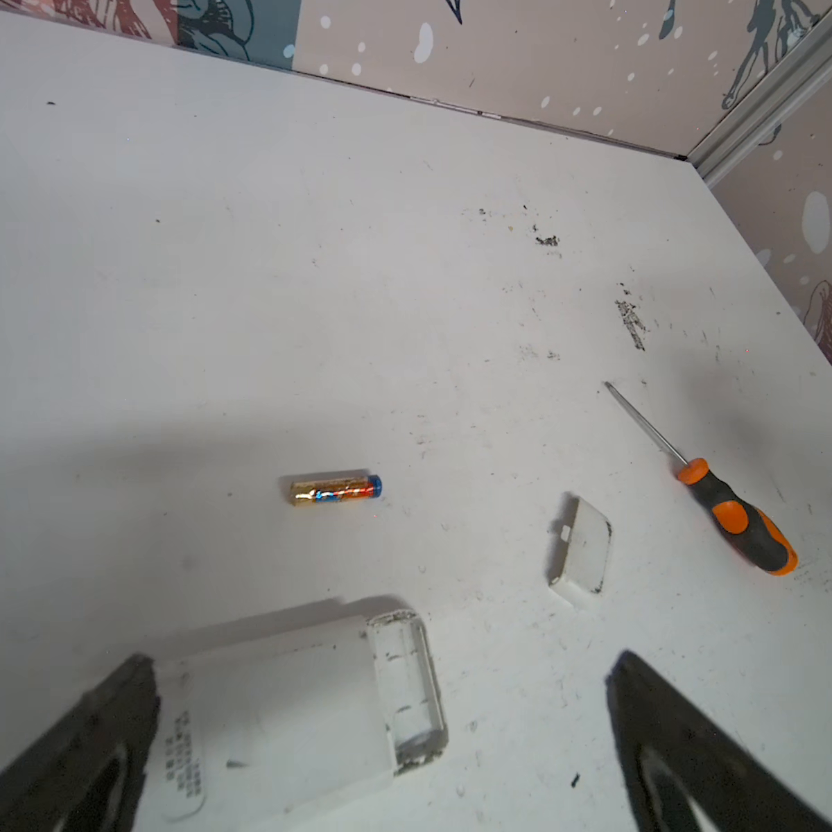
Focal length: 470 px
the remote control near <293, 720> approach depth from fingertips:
3.8 centimeters
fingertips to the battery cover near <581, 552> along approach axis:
12.7 centimeters
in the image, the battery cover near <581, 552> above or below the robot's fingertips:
above
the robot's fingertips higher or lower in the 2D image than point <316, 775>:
higher
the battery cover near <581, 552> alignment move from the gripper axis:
right: 10.9 centimeters / down: 8.8 centimeters
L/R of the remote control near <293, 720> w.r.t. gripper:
left
